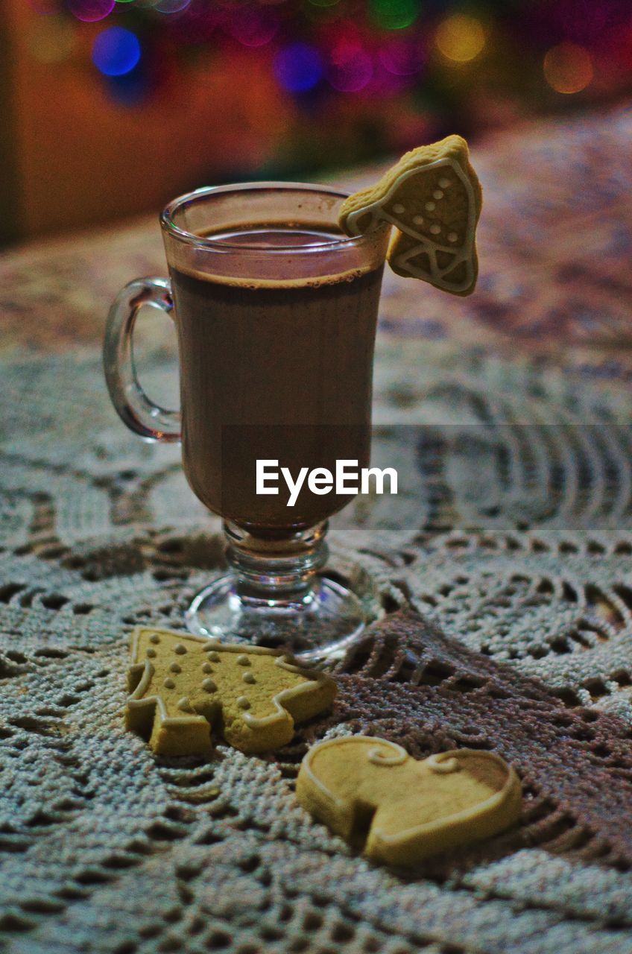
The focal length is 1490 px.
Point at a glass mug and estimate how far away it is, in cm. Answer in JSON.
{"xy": [261, 392], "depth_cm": 46.5}
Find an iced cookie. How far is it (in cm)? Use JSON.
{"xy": [407, 797], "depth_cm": 40.5}
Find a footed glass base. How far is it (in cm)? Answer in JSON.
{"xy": [279, 617], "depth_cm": 50.3}
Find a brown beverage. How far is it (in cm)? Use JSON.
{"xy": [274, 378], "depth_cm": 46.3}
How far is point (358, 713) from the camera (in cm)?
44.8
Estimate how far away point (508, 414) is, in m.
0.625
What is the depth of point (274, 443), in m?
0.471
